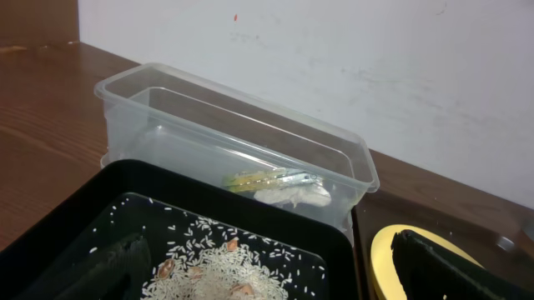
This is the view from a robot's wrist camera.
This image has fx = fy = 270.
Operator: Is the black tray at (130, 179) leftward or rightward of the gripper? Use a full sentence.
Robot: Relative to the gripper, the black tray at (130, 179) is on the left.
Operator: Should the end effector go left or right so it's aligned with the yellow plate at (388, 287)? Use a full sentence.
Robot: From the hand's current position, the yellow plate at (388, 287) is to the right.
Operator: Would the hand remain short of the black tray at (130, 179) following a 100 millimetres forward move along its axis? (Y/N)
Robot: Y
Operator: Which way, up or down in its own camera frame, should the end effector shift to point directly at the yellow plate at (388, 287)? Use a full sentence.
Robot: In image space, the end effector points at the yellow plate at (388, 287) after moving down.
